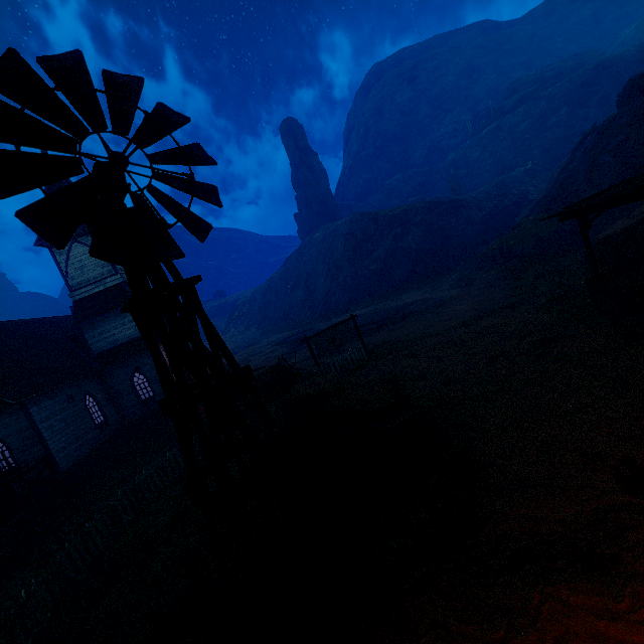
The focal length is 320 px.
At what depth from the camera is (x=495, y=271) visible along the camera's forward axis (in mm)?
24625

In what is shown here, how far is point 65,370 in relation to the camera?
18.2 m

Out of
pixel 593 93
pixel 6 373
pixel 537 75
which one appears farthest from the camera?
pixel 537 75

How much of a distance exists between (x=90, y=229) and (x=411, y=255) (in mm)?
38361

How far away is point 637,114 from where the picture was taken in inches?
866

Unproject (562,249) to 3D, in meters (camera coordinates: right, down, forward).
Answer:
(16.45, -4.98, 21.98)

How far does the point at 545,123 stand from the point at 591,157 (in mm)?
38235

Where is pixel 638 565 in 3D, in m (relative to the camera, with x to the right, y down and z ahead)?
(3.80, 2.92, 3.87)

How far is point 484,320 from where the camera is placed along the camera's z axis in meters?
15.1

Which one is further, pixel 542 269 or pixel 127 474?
pixel 542 269

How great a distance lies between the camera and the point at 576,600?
148 inches

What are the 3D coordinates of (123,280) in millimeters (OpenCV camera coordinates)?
(-12855, -2701, 20828)

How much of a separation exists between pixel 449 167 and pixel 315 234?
33797 mm

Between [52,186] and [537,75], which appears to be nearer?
[52,186]

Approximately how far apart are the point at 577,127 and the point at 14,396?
7091 centimetres

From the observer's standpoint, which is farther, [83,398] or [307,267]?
[307,267]

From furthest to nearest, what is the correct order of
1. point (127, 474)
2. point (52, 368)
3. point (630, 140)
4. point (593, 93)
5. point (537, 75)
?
point (537, 75) > point (593, 93) > point (630, 140) > point (52, 368) > point (127, 474)

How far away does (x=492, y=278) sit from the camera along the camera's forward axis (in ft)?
77.9

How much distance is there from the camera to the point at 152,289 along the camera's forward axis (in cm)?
432

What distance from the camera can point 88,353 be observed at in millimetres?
20953

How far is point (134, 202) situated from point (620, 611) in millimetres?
7477

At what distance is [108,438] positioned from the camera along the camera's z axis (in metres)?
19.0

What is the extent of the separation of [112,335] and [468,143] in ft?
244
